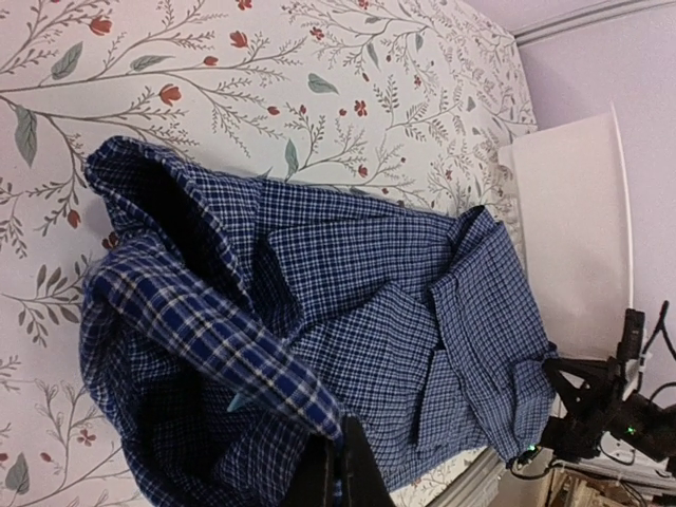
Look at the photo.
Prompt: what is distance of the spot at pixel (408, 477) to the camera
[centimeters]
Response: 33.0

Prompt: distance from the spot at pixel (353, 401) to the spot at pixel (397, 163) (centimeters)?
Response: 22.3

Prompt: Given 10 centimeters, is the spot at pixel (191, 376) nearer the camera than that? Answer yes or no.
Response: No.

